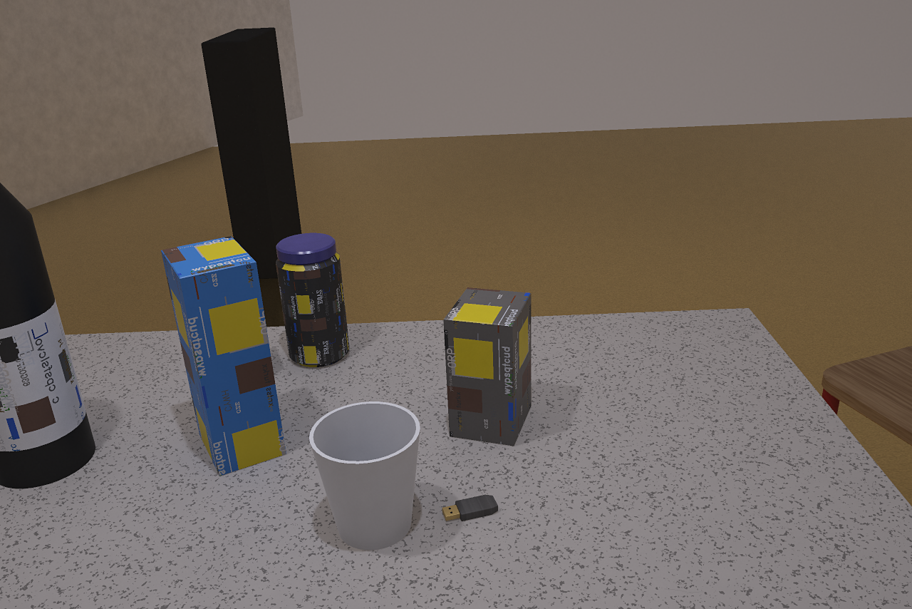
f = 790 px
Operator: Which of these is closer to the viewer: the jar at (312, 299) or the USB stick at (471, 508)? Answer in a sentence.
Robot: The USB stick is closer.
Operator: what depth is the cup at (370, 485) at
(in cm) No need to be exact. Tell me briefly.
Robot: Somewhere near 58 centimeters.
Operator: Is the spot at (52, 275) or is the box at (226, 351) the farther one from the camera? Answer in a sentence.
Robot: I think the spot at (52, 275).
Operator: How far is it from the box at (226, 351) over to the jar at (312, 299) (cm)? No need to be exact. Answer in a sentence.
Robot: That's roughly 19 centimeters.
